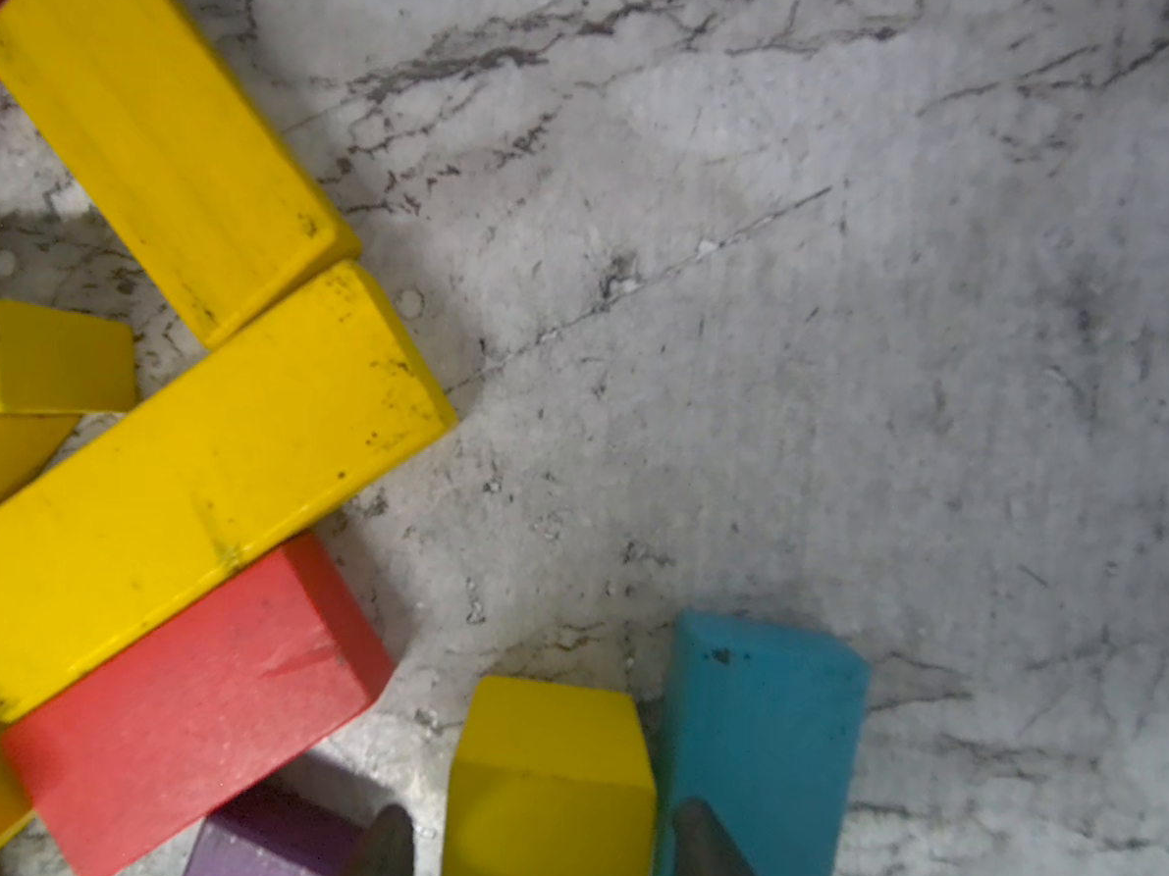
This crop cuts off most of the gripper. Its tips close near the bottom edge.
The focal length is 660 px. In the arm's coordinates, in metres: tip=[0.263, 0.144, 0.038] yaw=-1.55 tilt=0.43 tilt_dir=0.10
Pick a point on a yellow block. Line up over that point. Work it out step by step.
Yellow block: at (545, 747)
Where the gripper would land: (548, 848)
Error right in the picture ≈ -0.001 m
Error up in the picture ≈ 0.012 m
Picture right, in the arm's axes = (cos(yaw), sin(yaw)) = (cos(-1.55), sin(-1.55)) = (0.021, -1.000)
Picture up, in the arm's axes = (-sin(yaw), cos(yaw)) = (1.000, 0.021)
Move = error right · picture right + error up · picture up = -0.001 · (0.021, -1.000) + 0.012 · (1.000, 0.021) = (0.012, 0.001) m
Goal = tip + move = (0.263, 0.144) + (0.012, 0.001) = (0.275, 0.145) m
Length of the move = √(0.012² + 0.001²) = 0.012 m
Lined up already (within 0.02 m)? 0.012 < 0.02, so yes
